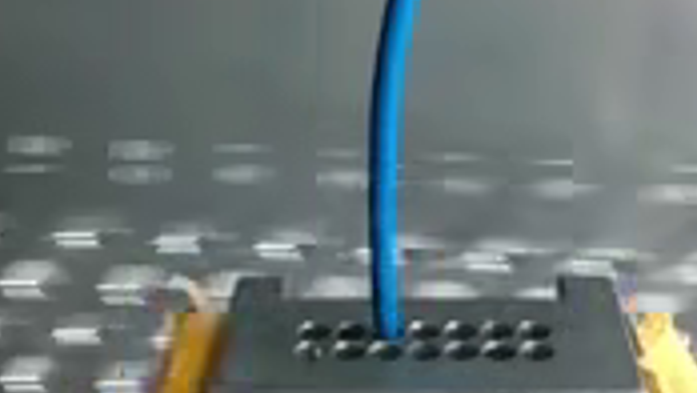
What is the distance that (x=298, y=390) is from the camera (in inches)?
4.45

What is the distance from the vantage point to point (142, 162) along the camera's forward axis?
23.0cm

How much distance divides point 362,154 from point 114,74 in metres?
0.049

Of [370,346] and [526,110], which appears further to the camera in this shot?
[526,110]

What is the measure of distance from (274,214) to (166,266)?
0.024 meters

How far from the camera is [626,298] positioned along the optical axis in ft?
0.730

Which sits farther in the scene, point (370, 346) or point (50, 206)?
point (50, 206)

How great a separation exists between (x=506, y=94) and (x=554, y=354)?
0.105 m

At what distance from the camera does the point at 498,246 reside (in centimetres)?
22.4

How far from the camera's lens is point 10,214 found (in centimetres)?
23.7

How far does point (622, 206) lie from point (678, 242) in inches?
0.48

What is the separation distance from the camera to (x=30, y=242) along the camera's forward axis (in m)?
0.238

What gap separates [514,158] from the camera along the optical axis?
0.718ft

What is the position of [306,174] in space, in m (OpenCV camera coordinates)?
(-0.008, -0.004, 0.226)

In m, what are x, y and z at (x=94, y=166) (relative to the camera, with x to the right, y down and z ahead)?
(-0.048, -0.006, 0.231)

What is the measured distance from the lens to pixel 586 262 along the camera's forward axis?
0.729 feet

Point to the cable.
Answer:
(398, 30)

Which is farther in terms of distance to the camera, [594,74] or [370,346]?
[594,74]
